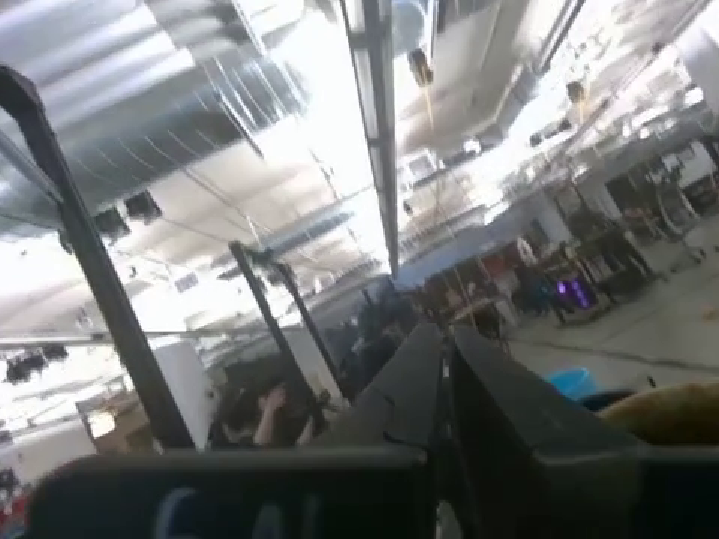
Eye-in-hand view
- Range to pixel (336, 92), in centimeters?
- 316.7 centimeters
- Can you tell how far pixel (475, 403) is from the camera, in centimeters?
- 7.9 centimeters
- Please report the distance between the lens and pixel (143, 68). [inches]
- 97.8 inches
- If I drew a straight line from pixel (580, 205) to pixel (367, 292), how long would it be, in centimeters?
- 243.8 centimeters
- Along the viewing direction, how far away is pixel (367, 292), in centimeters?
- 512.9 centimeters
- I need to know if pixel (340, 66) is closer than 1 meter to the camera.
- No
